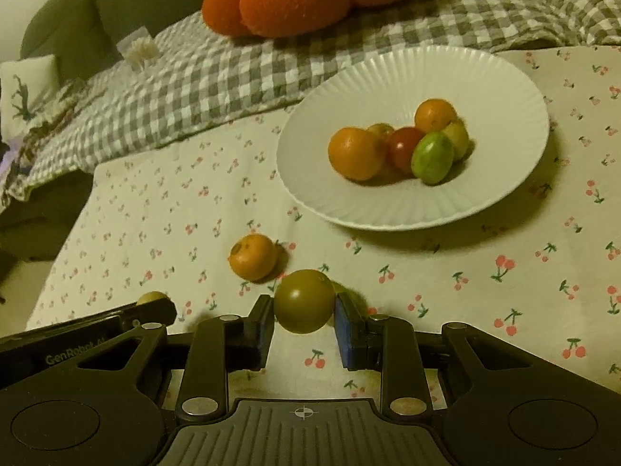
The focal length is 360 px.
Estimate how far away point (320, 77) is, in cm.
36.8
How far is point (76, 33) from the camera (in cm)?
92.0
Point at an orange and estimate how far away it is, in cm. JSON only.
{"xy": [356, 150], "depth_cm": 23.6}
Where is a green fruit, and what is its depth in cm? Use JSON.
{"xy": [435, 153], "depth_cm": 21.7}
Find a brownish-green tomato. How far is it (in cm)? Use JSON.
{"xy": [303, 303], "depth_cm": 13.4}
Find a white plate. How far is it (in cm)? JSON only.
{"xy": [498, 101], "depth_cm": 24.1}
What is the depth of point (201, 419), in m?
0.055
